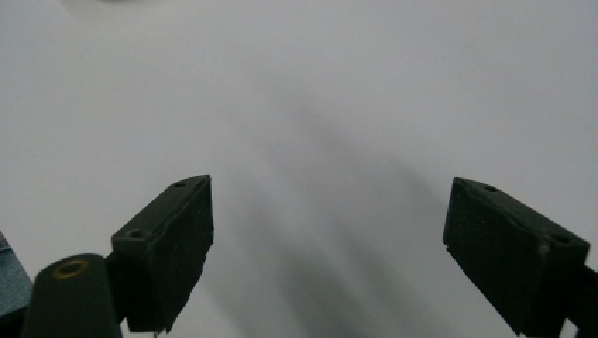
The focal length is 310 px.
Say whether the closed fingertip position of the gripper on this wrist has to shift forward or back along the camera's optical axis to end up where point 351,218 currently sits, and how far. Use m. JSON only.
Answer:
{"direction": "forward", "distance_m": 0.027}

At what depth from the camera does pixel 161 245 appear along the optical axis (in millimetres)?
64

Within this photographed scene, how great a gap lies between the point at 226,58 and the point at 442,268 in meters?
0.155

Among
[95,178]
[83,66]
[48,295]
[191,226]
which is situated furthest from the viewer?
[83,66]

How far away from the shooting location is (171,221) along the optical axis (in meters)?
0.068

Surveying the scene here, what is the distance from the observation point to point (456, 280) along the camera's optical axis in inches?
5.04

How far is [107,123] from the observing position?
0.161 m

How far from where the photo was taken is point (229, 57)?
0.176 m

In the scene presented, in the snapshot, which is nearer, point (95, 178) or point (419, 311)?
point (419, 311)

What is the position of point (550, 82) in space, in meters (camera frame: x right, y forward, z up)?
(0.138, 0.167, 0.047)

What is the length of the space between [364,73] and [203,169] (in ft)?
0.331

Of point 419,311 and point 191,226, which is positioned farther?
point 419,311

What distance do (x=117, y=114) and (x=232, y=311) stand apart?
118 millimetres

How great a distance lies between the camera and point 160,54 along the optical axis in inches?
7.01

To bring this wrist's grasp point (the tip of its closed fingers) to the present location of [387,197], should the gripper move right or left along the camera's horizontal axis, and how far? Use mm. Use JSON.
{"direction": "right", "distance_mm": 32}

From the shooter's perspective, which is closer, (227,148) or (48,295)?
(48,295)

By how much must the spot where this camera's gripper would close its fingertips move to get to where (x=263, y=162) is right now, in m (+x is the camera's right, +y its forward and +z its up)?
(-0.026, 0.038, 0.009)

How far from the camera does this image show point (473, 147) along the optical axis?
15.2 cm

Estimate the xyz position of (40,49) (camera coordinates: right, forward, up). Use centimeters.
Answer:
(-15.3, 18.1, 7.1)

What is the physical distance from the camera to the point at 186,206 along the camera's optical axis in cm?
7.4

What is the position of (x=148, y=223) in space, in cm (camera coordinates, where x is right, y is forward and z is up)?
(-3.2, 6.5, -1.2)

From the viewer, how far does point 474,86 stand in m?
0.167

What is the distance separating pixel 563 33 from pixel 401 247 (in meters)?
0.167

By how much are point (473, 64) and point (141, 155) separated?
186 millimetres

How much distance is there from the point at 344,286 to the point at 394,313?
22 millimetres

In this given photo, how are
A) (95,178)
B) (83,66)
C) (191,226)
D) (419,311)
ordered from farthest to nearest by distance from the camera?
(83,66) > (95,178) > (419,311) > (191,226)

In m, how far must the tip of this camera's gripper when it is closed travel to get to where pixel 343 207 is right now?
0.033
